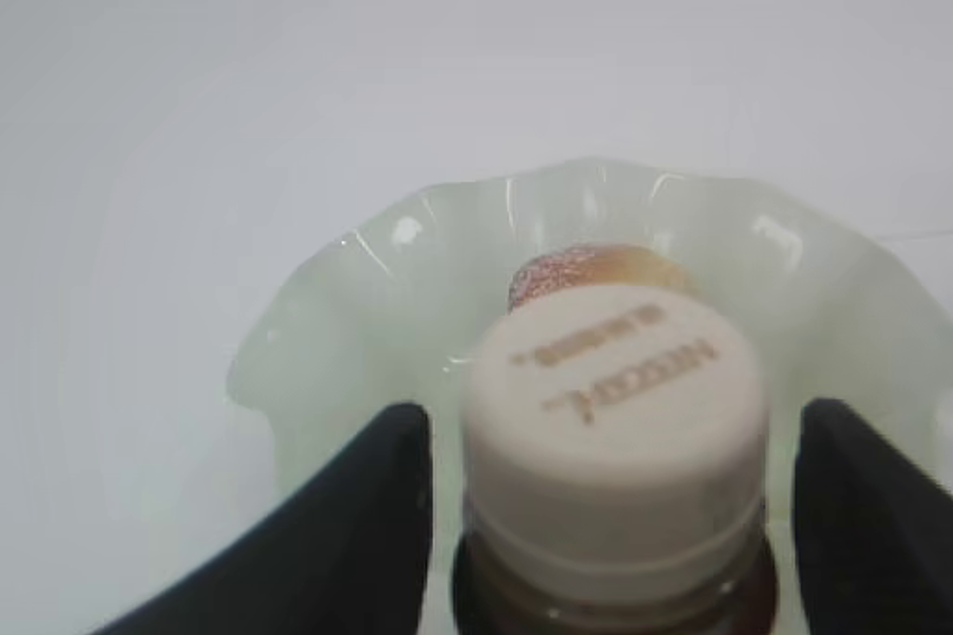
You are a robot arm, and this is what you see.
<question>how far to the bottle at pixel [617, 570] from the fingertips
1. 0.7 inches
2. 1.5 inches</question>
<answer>2</answer>
